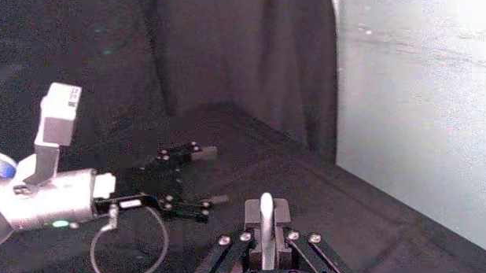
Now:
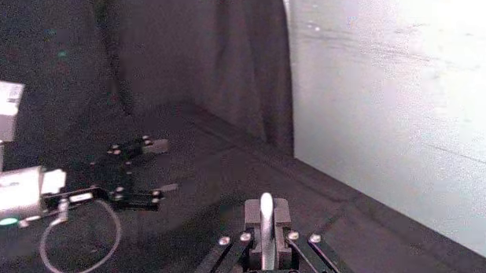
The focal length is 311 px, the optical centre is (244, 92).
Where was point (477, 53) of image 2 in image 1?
out of view
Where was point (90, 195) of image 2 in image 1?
[140, 202]
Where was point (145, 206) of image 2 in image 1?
[194, 217]
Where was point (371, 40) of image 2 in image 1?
[431, 46]
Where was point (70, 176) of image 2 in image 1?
[120, 181]
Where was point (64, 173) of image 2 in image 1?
[115, 177]
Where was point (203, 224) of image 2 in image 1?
hidden
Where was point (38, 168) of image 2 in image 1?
[90, 171]
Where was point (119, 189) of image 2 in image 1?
[169, 198]
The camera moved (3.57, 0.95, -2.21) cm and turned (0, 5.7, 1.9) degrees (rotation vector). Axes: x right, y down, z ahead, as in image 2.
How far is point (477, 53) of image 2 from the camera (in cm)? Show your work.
In image 1: out of view, so can't triangulate
Depth by eye ≈ 56.5 cm
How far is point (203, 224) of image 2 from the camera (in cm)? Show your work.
In image 1: hidden, so can't triangulate
Depth by eye ≈ 45.4 cm
